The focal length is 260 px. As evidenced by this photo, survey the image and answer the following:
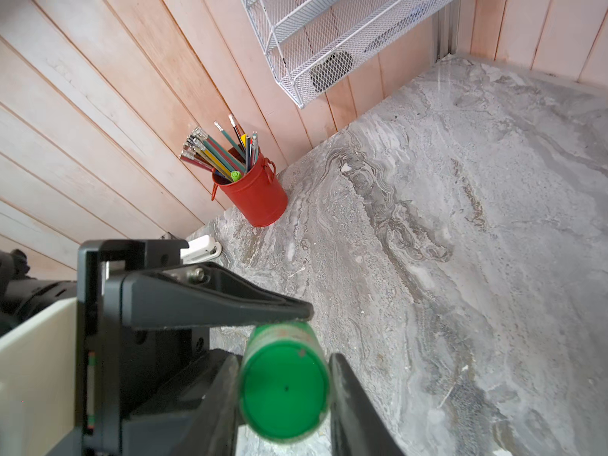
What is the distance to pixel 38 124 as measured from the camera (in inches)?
15.45

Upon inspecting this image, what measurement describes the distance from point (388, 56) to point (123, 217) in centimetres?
67.0

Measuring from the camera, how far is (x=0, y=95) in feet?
1.157

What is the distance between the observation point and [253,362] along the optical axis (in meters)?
0.086

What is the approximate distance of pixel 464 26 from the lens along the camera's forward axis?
507mm

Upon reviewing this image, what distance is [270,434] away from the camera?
0.278 feet

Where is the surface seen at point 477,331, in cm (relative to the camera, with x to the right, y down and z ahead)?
(18.1, 10.1, 28.3)

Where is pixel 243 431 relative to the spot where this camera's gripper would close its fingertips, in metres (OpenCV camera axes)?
(-0.070, 0.186, 0.218)

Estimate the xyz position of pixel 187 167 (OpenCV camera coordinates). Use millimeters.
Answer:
(-253, -123, 533)

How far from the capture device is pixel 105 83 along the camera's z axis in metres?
0.396

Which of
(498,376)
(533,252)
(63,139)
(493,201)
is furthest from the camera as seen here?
(63,139)

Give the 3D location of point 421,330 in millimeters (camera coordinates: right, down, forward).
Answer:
(132, 109, 301)

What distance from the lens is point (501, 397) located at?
0.251 m

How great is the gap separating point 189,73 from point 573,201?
0.573 metres

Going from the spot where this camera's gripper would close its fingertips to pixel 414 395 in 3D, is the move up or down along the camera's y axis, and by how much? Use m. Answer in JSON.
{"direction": "down", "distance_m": 0.111}

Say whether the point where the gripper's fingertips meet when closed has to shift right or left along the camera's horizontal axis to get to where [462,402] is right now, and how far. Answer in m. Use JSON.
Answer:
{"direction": "right", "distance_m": 0.157}

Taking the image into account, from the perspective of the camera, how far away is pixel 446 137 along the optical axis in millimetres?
431

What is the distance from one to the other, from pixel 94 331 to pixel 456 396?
30.7cm

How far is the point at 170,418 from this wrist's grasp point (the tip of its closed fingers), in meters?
0.056

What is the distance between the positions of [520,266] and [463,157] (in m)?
0.172

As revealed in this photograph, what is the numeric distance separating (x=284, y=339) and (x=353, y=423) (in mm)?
32

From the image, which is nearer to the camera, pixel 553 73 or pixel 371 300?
pixel 371 300

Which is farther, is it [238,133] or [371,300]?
[238,133]

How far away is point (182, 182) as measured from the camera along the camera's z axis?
0.548 meters

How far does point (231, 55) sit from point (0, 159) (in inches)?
17.09

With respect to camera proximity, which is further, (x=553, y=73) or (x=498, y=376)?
(x=553, y=73)

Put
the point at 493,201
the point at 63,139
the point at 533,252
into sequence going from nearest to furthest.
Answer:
the point at 533,252 < the point at 493,201 < the point at 63,139
